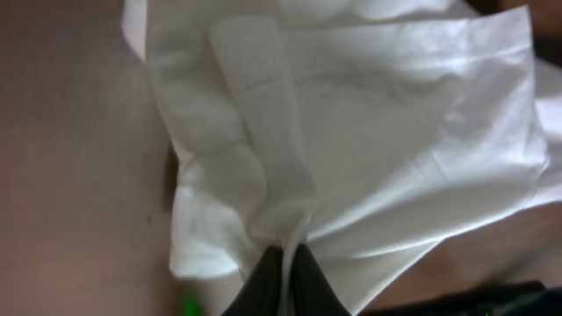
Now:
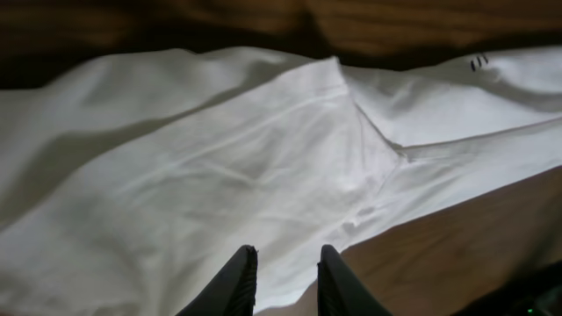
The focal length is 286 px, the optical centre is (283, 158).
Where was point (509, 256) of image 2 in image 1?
[493, 266]
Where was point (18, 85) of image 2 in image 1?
out of view
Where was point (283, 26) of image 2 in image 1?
out of view
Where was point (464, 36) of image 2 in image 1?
out of view
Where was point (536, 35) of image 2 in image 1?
out of view
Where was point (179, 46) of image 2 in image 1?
out of view
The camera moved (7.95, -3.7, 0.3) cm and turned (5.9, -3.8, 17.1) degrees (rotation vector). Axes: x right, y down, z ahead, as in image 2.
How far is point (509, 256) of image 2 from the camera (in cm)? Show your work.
In image 1: (493, 266)
Lens distortion: small
With the camera's turn undone = (493, 266) rotated by (-5.9, 3.8, -17.1) degrees = (562, 231)
Shift in x = 562 − 509 = 53 px
Pixels from centre = 562 − 283 = 279 px
Depth = (focal length × move right − pixels from centre × move ahead) / shift = (286 × 7.95 − 279 × 0.3) / 53 = (2273.7 − 83.7) / 53 = 2190 / 53 = 41.3 cm
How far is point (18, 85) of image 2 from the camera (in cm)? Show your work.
In image 1: out of view, so can't triangulate
Estimated depth ≈ 12.3 cm
